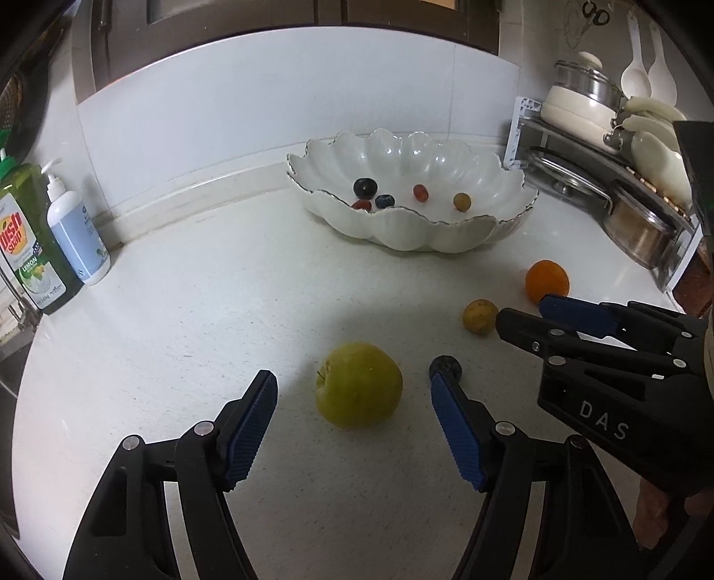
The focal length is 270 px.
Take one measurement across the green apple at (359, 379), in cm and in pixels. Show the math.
Physical size ≈ 4.4 cm
Endpoints: (359, 342), (359, 427)
Size in pixels = 427 − 342 = 85 px
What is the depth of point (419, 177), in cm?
36.6
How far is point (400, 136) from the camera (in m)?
0.40
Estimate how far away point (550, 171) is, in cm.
35.0
